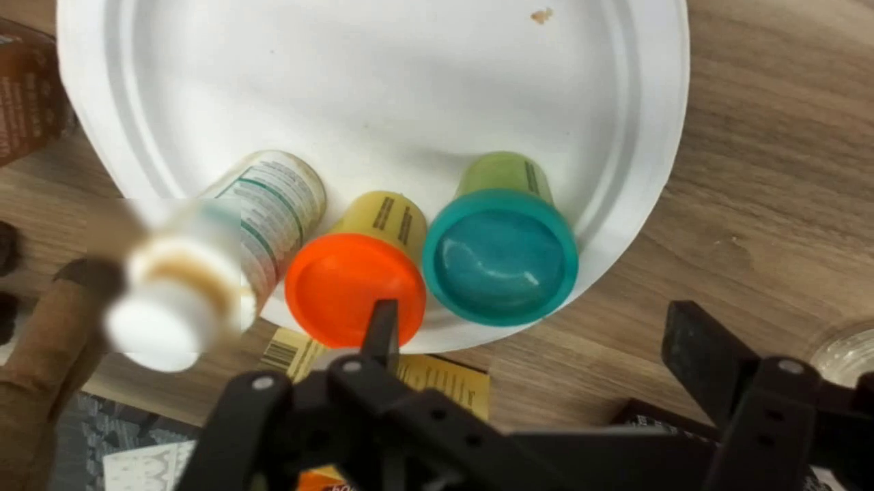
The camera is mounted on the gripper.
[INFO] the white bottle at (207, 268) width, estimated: 3.8 cm
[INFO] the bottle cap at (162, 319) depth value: 13.1 cm
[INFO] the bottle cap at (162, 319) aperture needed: 2.5 cm
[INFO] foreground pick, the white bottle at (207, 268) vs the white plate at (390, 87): the white bottle
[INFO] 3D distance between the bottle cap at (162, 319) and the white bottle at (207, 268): 2.0 cm
